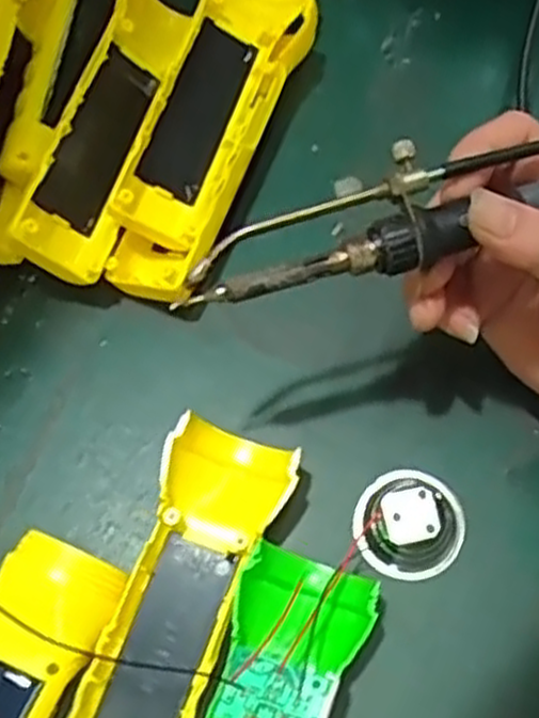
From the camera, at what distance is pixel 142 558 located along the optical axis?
12.90 inches

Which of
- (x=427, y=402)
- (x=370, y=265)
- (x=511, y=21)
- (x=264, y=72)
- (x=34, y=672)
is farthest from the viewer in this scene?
(x=511, y=21)

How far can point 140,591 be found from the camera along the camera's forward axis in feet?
1.07

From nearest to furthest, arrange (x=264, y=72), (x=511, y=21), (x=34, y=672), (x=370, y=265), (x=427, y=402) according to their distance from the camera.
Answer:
(x=370, y=265)
(x=34, y=672)
(x=427, y=402)
(x=264, y=72)
(x=511, y=21)

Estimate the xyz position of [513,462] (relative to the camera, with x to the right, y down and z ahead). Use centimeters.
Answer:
(10.4, 4.4, 35.1)

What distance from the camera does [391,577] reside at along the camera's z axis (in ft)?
1.09

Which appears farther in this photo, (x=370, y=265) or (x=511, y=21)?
(x=511, y=21)

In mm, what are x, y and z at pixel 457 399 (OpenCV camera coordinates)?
(82, 18, 361)

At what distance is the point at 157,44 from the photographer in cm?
42.2

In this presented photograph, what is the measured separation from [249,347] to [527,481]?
0.440ft

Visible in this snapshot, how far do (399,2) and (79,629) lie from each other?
34.8 centimetres

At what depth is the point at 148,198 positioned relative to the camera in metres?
0.39

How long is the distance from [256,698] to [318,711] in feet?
0.07

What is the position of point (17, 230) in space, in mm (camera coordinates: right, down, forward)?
(-102, -52, 351)

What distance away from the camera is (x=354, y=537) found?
0.34 metres

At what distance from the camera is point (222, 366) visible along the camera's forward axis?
0.37 metres

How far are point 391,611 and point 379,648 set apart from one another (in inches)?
0.57

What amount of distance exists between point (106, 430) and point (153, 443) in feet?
0.07

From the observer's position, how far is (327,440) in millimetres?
358

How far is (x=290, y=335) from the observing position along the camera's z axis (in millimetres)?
374

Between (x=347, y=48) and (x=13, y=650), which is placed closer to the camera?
(x=13, y=650)

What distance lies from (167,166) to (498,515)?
0.21 m

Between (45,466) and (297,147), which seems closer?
(45,466)
